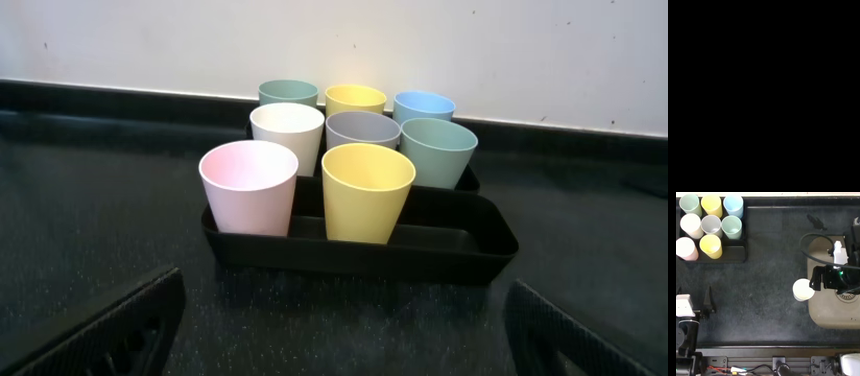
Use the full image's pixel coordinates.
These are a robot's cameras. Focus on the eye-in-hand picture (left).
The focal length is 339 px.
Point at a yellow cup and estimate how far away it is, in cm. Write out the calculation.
Location: (368, 193)
Endpoints: (322, 192), (409, 192)
Apparent size = 409 - 322 = 87 px
Real size ~ 6.8 cm
Depth = focal length * real size / apparent size = 339 * 6.8 / 87 = 26.5 cm
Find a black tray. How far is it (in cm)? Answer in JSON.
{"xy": [366, 256], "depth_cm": 27.7}
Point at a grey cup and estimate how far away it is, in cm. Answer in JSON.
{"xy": [362, 129], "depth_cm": 37.9}
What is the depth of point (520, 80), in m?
0.457
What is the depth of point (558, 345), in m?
0.066
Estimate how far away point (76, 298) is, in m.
0.256
